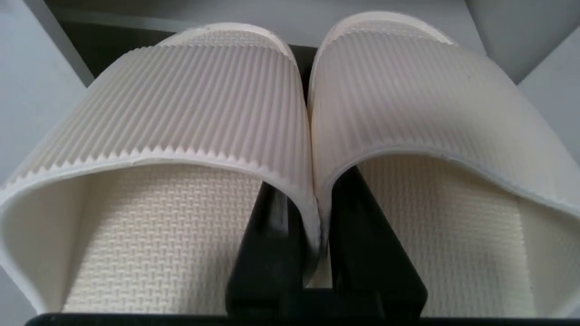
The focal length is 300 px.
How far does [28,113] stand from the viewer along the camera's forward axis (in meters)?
0.24

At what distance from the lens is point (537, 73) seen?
0.566 feet

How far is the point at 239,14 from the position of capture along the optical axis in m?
0.23

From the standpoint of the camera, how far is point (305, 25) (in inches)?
9.04

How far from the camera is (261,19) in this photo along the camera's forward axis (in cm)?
22.8

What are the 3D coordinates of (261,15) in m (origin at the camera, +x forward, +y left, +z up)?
(0.230, 0.021, 0.113)

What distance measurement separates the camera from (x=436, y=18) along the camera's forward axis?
0.873 feet

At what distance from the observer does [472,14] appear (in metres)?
0.25

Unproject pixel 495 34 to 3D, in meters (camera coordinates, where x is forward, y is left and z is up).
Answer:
(0.220, -0.156, 0.095)

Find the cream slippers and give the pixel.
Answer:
[208, 118]

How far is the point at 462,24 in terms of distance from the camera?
10.20 inches
